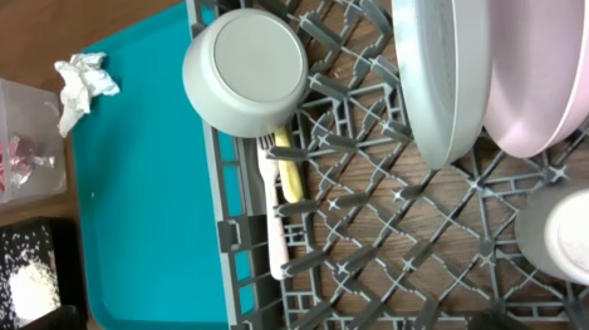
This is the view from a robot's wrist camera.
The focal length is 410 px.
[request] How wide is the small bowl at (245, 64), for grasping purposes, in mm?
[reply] 114
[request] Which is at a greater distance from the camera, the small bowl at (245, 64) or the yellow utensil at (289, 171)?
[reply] yellow utensil
